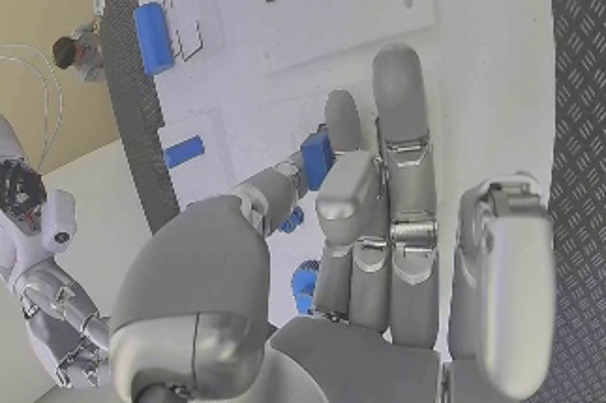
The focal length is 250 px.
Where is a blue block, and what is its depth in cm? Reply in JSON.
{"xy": [151, 21], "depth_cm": 22.1}
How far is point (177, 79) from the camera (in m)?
0.262
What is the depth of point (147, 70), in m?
0.234
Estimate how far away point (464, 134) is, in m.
0.104
